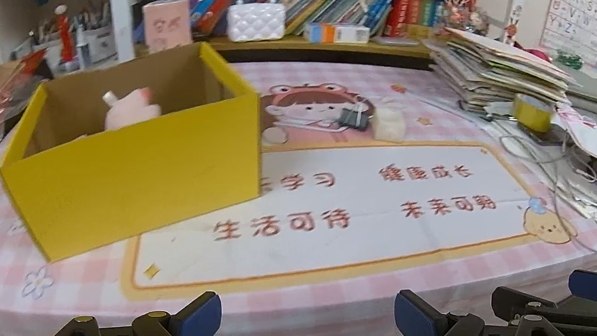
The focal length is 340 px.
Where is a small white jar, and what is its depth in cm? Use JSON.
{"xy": [388, 124], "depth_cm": 46.5}
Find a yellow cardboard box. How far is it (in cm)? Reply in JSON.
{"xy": [136, 169], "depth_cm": 26.3}
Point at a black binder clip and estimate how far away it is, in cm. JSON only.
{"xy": [353, 118], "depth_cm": 49.6}
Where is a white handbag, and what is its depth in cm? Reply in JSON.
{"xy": [256, 20], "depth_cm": 65.7}
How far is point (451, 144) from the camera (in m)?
0.497
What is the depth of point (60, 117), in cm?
35.6
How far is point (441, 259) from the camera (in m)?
0.323
